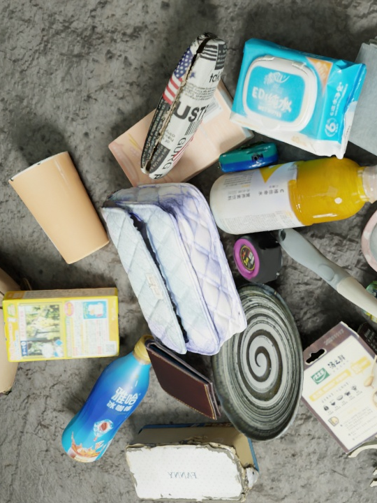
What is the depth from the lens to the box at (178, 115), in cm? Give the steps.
Opposite edges: (217, 37), (147, 176)
Real span across the line of sight ~ 16.1 cm
Span in pixels = sqrt((217 - 147)**2 + (176 - 37)**2) = 156 px
Focal length ~ 640 px
Distance = focal length * real span / span in pixels = 640 * 16.1 / 156 = 66.1 cm
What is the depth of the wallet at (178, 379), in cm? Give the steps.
Opposite edges: (148, 355), (219, 411)
Real span across the line of sight ~ 11.1 cm
Span in pixels = sqrt((219 - 148)**2 + (411 - 355)**2) = 90 px
Distance = focal length * real span / span in pixels = 640 * 11.1 / 90 = 78.9 cm
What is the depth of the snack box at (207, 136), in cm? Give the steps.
Opposite edges: (120, 168), (231, 98)
Real span across the line of sight ~ 14.9 cm
Span in pixels = sqrt((231 - 120)**2 + (168 - 98)**2) = 131 px
Distance = focal length * real span / span in pixels = 640 * 14.9 / 131 = 72.8 cm
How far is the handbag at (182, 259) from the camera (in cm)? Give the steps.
Opposite edges: (146, 185), (208, 355)
Real span across the line of sight ~ 20.4 cm
Span in pixels = sqrt((208 - 146)**2 + (355 - 185)**2) = 181 px
Distance = focal length * real span / span in pixels = 640 * 20.4 / 181 = 72.1 cm
